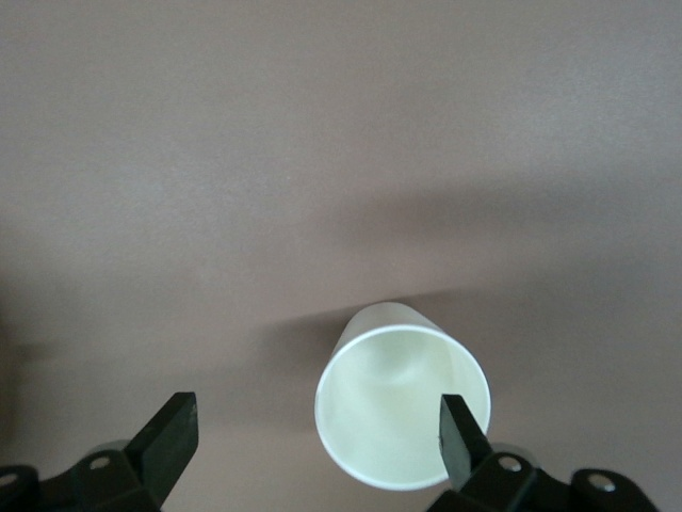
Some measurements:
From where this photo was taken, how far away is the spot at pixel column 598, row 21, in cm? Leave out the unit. 23.3
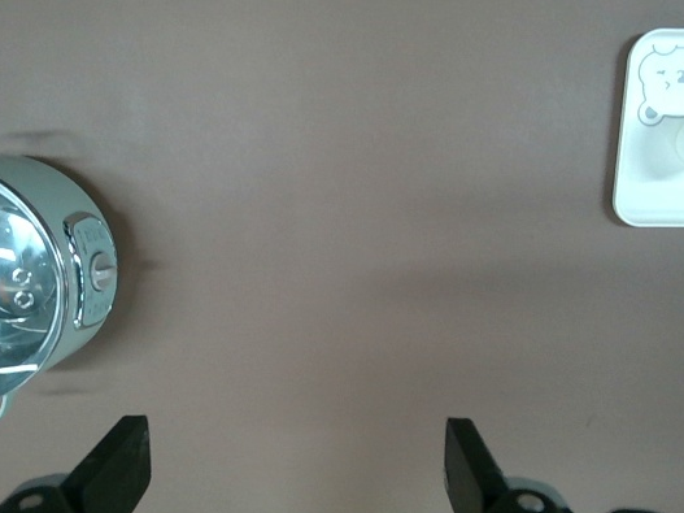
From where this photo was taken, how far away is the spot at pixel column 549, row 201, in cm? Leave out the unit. 60.6
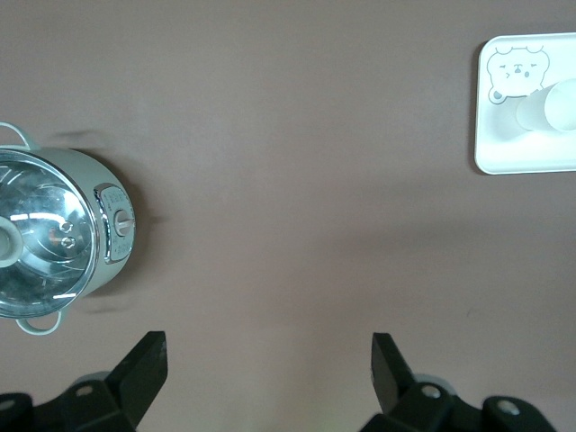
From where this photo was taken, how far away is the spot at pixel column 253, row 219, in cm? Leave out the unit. 61.5
